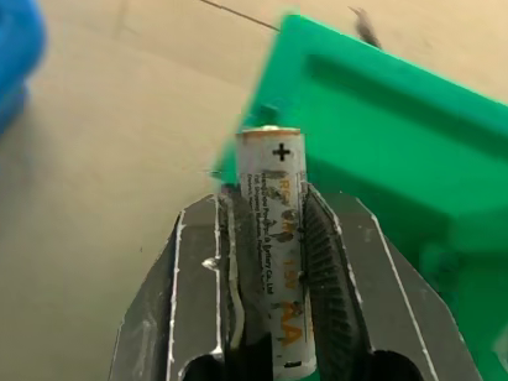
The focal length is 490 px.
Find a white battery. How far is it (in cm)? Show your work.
Position in the image: (272, 156)
Opposite edges: (268, 126), (285, 380)
Apparent size = √((285 − 268)² + (380 − 126)²) = 255 px
Physical size ≈ 4.7 cm
Distance = focal length × physical size ÷ apparent size = 490 × 4.7 ÷ 255 = 9.0 cm
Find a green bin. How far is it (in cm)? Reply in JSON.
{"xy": [401, 123], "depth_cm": 15.0}
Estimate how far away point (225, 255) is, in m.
0.07
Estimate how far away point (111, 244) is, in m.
0.18
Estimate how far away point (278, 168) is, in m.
0.09
